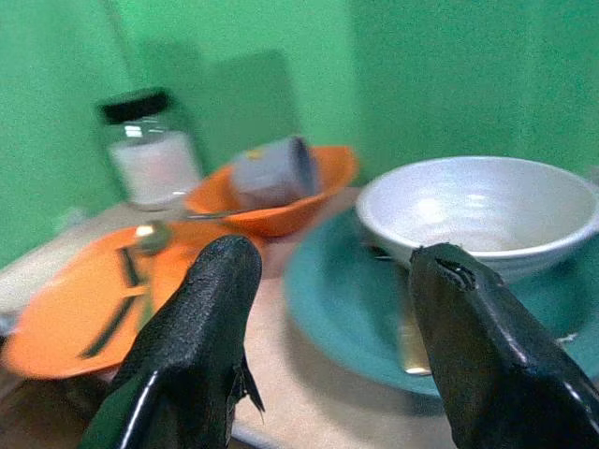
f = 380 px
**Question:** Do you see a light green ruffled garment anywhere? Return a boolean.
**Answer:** False

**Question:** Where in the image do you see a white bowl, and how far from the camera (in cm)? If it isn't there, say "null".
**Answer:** (482, 210), 31.4 cm

